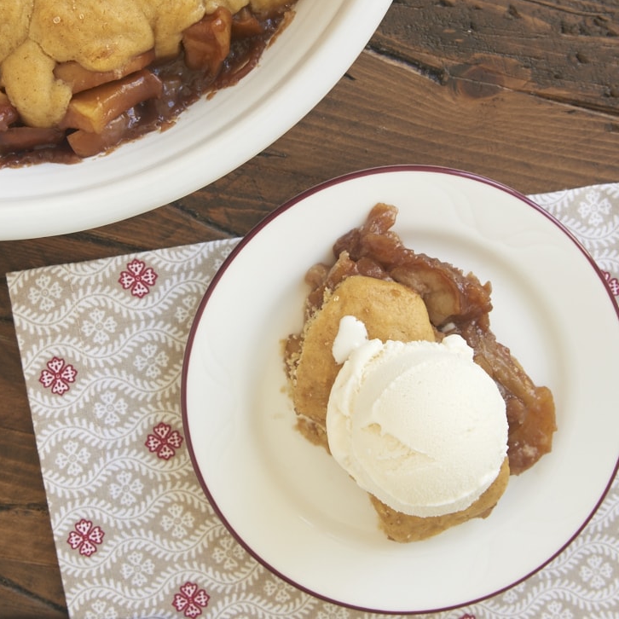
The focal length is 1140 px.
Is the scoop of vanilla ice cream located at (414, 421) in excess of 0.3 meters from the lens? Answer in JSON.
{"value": true}
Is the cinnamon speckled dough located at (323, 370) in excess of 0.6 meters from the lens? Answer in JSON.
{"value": false}
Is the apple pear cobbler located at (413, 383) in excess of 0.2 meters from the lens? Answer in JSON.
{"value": true}
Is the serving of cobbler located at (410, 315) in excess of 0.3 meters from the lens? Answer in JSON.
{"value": true}
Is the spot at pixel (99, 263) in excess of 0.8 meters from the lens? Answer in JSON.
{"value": false}
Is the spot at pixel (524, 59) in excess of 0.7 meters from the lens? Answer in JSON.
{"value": false}
